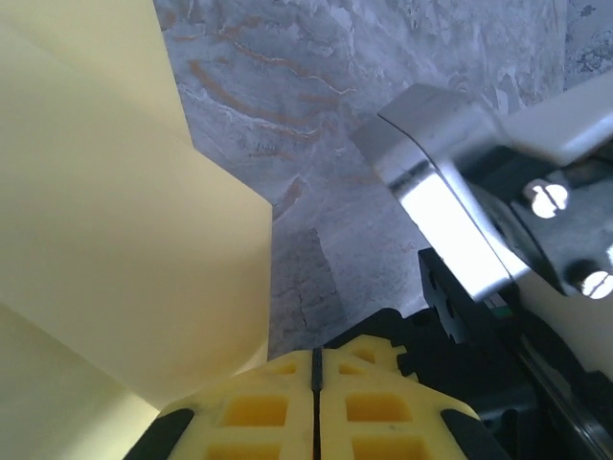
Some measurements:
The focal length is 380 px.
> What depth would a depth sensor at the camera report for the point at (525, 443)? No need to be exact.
9 cm
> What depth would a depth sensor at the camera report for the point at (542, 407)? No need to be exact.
9 cm
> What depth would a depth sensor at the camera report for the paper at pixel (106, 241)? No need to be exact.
9 cm
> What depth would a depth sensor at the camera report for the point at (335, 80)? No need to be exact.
14 cm
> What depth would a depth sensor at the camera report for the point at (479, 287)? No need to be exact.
8 cm
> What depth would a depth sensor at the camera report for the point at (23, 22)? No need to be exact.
7 cm
